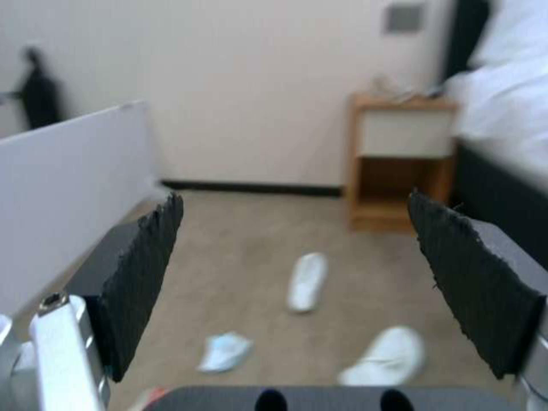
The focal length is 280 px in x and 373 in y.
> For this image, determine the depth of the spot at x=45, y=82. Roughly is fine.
1549 mm.
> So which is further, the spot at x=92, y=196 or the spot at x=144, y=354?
The spot at x=92, y=196.
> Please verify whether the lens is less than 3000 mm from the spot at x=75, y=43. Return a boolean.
True
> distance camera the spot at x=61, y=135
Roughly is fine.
1038 mm.
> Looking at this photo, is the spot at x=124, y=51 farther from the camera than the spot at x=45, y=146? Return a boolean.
True
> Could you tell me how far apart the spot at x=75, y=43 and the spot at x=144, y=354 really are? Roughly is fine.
1410 mm.
